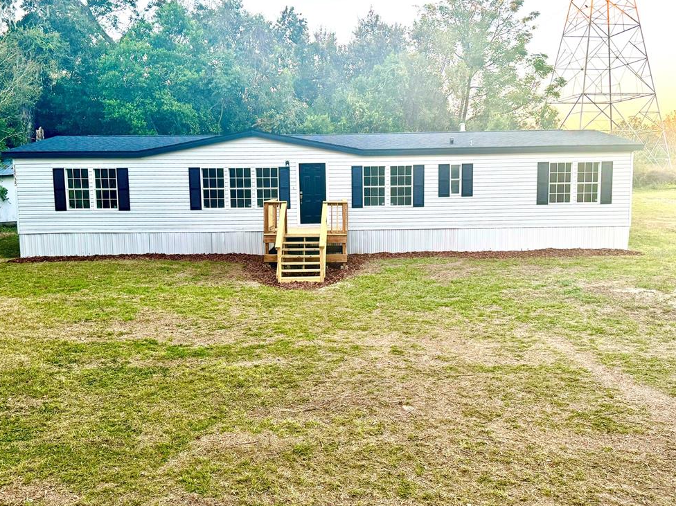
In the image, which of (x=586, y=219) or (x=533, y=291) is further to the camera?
(x=586, y=219)

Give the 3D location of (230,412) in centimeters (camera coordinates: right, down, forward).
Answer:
(-106, 157, 553)

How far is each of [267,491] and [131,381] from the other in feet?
9.16

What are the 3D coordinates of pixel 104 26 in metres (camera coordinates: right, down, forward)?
(-16.00, -15.55, 38.38)

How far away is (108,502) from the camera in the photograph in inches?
159

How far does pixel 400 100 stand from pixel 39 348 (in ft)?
105

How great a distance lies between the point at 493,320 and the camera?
8.81m

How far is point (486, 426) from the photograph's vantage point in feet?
17.1

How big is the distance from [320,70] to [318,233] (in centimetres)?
3200

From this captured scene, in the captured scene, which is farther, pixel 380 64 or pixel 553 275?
pixel 380 64

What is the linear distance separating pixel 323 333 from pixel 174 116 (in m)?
26.5

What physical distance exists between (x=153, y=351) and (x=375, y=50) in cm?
4235

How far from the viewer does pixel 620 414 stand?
5.43 meters

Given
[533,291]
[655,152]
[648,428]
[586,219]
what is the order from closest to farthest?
[648,428] < [533,291] < [586,219] < [655,152]

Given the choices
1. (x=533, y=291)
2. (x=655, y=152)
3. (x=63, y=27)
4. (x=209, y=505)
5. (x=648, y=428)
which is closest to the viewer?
(x=209, y=505)

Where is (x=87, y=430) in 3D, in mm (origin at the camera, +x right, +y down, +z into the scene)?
(-2294, 1625, 5120)

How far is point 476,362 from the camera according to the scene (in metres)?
6.94

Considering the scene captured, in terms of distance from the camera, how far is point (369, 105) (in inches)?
1370

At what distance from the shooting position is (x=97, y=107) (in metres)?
31.8

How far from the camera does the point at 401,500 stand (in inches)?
161

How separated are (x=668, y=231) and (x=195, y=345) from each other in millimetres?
18371

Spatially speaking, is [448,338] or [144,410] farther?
[448,338]

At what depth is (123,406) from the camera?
18.5ft
